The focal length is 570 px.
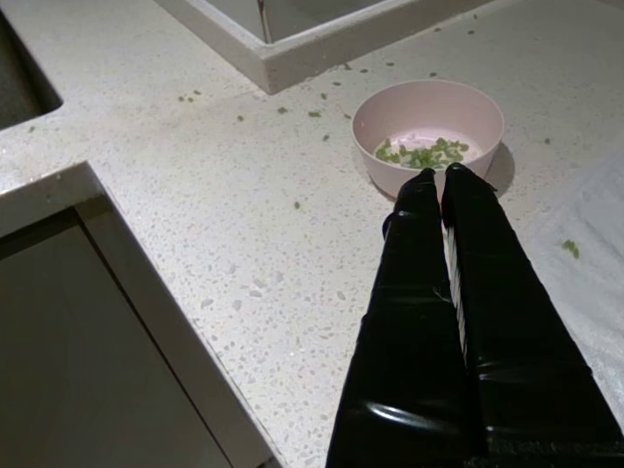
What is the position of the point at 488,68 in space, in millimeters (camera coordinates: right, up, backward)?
(180, 169, -556)

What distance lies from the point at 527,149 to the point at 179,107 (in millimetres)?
332

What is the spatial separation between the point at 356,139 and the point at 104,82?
312mm

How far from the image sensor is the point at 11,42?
0.883m

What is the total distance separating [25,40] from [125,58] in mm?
143

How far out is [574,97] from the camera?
1.657 ft

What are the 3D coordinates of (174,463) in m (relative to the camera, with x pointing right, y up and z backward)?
(-0.199, -0.338, -0.893)

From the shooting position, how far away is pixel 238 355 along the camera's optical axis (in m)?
0.369

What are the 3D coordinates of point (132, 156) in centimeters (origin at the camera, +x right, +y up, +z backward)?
(-15.5, 6.8, -52.5)

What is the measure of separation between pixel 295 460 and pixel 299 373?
0.052 m

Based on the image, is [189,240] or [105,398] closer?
[189,240]

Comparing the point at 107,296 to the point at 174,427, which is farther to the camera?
the point at 174,427

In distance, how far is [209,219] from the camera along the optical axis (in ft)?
1.502

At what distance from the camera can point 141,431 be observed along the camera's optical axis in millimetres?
813

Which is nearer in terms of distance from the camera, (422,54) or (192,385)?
(422,54)

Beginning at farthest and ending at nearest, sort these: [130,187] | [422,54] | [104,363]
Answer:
[104,363] > [422,54] > [130,187]

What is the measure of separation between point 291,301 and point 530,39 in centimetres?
41.3

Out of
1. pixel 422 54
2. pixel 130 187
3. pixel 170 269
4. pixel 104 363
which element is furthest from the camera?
pixel 104 363

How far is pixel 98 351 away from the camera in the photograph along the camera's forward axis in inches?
26.91

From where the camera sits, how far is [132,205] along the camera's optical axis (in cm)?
48.0

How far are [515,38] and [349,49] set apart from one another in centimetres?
18.5

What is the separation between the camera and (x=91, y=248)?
0.602 metres

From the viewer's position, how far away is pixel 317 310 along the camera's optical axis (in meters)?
0.382
